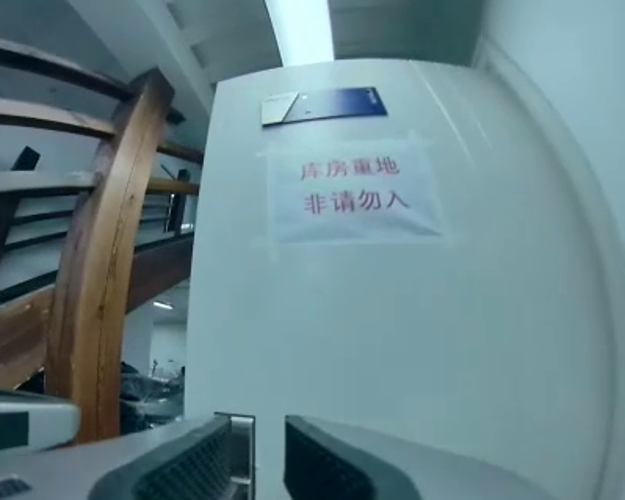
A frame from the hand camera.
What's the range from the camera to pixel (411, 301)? around 13.9 in
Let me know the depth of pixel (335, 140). around 19.2 in
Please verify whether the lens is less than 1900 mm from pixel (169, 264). yes
